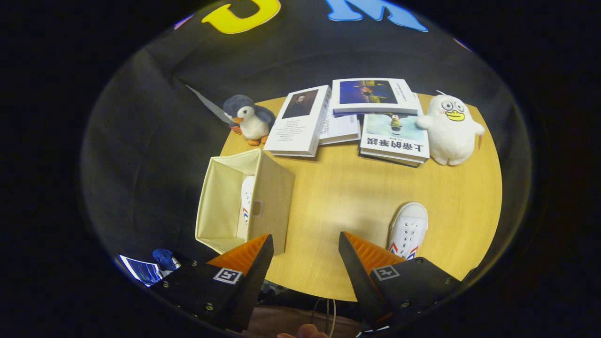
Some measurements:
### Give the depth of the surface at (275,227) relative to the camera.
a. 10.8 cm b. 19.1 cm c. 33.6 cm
c.

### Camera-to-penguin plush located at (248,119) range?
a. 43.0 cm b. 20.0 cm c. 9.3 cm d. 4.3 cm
a.

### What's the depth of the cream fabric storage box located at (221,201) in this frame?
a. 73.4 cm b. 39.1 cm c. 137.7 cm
b.

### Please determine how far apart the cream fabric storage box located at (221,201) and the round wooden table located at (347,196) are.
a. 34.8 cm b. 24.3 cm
a.

